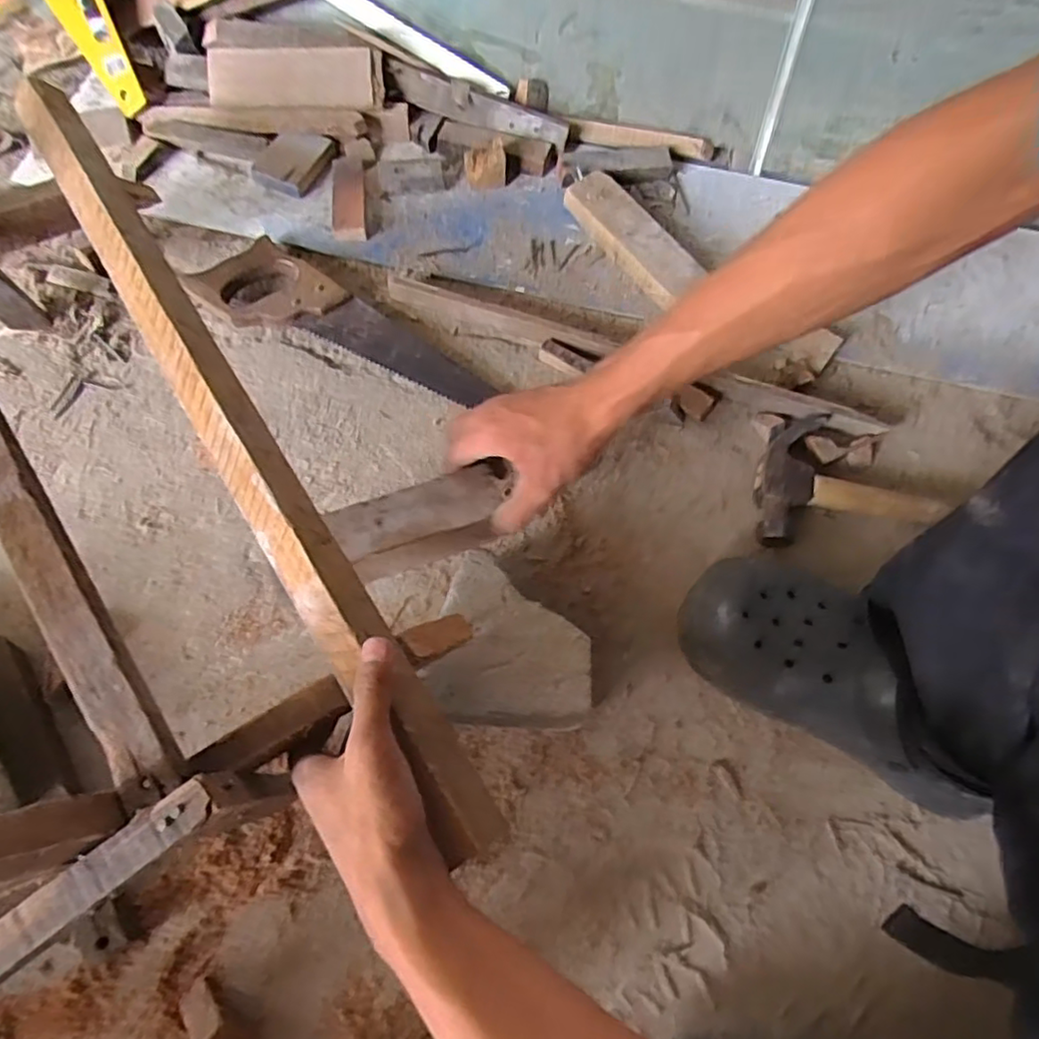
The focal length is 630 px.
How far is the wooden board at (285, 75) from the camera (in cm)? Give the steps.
Opposite edges: (207, 78), (382, 78)
Actual size ≈ 18.5 cm
Apparent size = 382 - 207 = 175 px
Depth = focal length × actual size / apparent size = 630 × 18.5 / 175 = 66.6 cm
